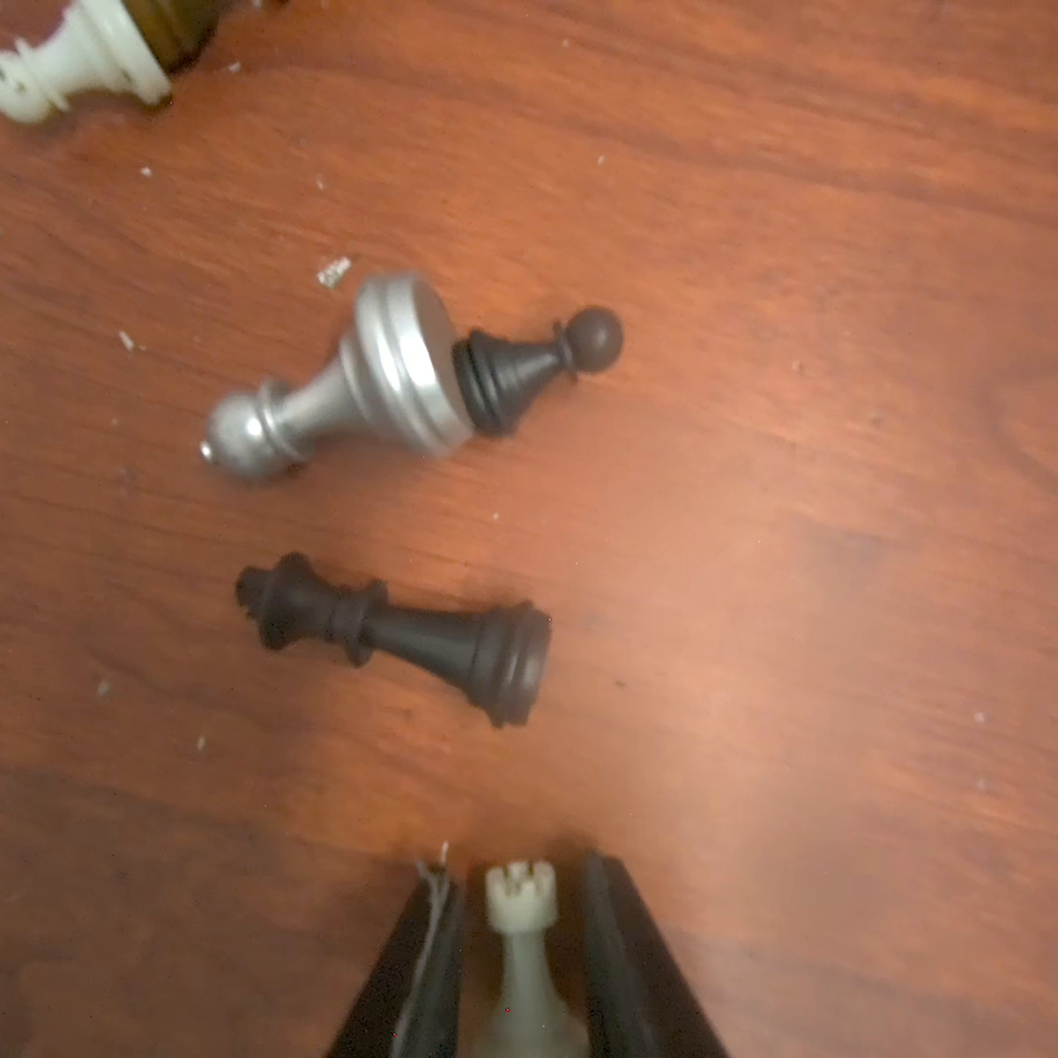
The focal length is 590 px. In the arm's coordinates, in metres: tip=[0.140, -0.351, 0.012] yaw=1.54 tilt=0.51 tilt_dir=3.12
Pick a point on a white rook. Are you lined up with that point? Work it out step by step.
White rook: at (522, 903)
Going straight down, the gripper lands at: (532, 870)
Gap right in the picture ≈ -0.002 m
Gap up in the picture ≈ -0.002 m
Picture right, in the arm's axes = (cos(yaw), sin(yaw)) = (cos(1.54), sin(1.54)) = (0.031, 1.000)
Picture up, in the arm's axes = (-sin(yaw), cos(yaw)) = (-1.000, 0.031)
Move = gap right · picture right + gap up · picture up = -0.002 · (0.031, 1.000) + (-0.002) · (-1.000, 0.031) = (0.002, -0.002) m
Goal = tip + move = (0.140, -0.351) + (0.002, -0.002) = (0.142, -0.353) m
Length of the move = √(0.002² + (-0.002)²) = 0.003 m
Lined up (within 0.02 m)? 0.003 < 0.02, so yes
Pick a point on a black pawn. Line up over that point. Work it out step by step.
Black pawn: at (529, 362)
Going straight down, the gripper lands at: (532, 870)
Gap right in the picture ≈ 0.000 m
Gap up in the picture ≈ 0.074 m
Picture right, in the arm's axes = (cos(yaw), sin(yaw)) = (cos(1.54), sin(1.54)) = (0.031, 1.000)
Picture up, in the arm's axes = (-sin(yaw), cos(yaw)) = (-1.000, 0.031)
Move = gap right · picture right + gap up · picture up = 0.000 · (0.031, 1.000) + 0.074 · (-1.000, 0.031) = (-0.074, 0.002) m
Goal = tip + move = (0.140, -0.351) + (-0.074, 0.002) = (0.066, -0.349) m
Length of the move = √((-0.074)² + 0.002²) = 0.074 m
Already lined up (within 0.02 m)? 0.074 ≥ 0.02, so no
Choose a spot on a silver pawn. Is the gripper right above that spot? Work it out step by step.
Silver pawn: at (354, 383)
Going straight down, the gripper lands at: (532, 870)
Gap right in the picture ≈ -0.024 m
Gap up in the picture ≈ 0.070 m
Picture right, in the arm's axes = (cos(yaw), sin(yaw)) = (cos(1.54), sin(1.54)) = (0.031, 1.000)
Picture up, in the arm's axes = (-sin(yaw), cos(yaw)) = (-1.000, 0.031)
Move = gap right · picture right + gap up · picture up = -0.024 · (0.031, 1.000) + 0.070 · (-1.000, 0.031) = (-0.071, -0.022) m
Goal = tip + move = (0.140, -0.351) + (-0.071, -0.022) = (0.069, -0.373) m
Length of the move = √((-0.071)² + (-0.022)²) = 0.074 m
Lined up (within 0.02 m)? 0.074 ≥ 0.02, so no
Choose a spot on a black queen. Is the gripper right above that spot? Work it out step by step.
Black queen: at (399, 637)
Going straight down, the gripper lands at: (532, 870)
Gap right in the picture ≈ -0.020 m
Gap up in the picture ≈ 0.035 m
Picture right, in the arm's axes = (cos(yaw), sin(yaw)) = (cos(1.54), sin(1.54)) = (0.031, 1.000)
Picture up, in the arm's axes = (-sin(yaw), cos(yaw)) = (-1.000, 0.031)
Move = gap right · picture right + gap up · picture up = -0.020 · (0.031, 1.000) + 0.035 · (-1.000, 0.031) = (-0.036, -0.019) m
Goal = tip + move = (0.140, -0.351) + (-0.036, -0.019) = (0.104, -0.370) m
Length of the move = √((-0.036)² + (-0.019)²) = 0.041 m
Lined up (within 0.02 m)? 0.041 ≥ 0.02, so no
